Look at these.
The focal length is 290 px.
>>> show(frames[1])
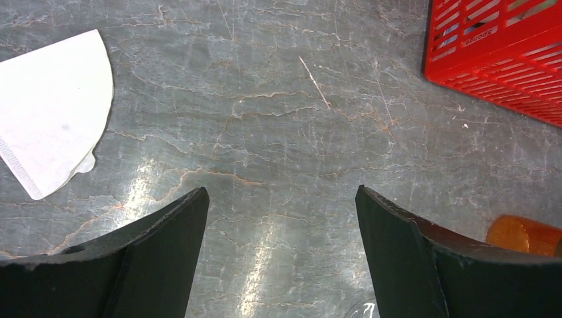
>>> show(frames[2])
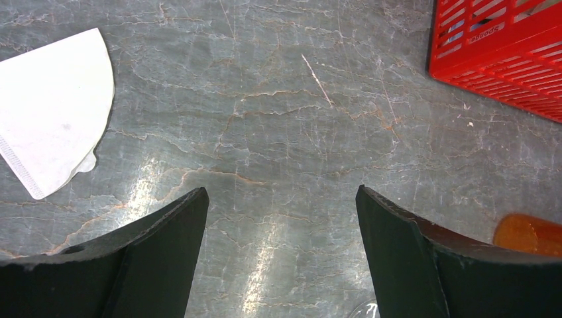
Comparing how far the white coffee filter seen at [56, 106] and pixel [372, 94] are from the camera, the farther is pixel [372, 94].
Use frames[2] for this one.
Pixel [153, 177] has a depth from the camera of 0.269 m.
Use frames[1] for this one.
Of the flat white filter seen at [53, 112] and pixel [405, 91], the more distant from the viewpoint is pixel [405, 91].
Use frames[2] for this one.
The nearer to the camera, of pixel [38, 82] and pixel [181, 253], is pixel [181, 253].
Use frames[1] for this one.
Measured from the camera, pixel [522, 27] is 0.243 m away.
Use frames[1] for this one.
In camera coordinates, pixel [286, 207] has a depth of 0.310 m.
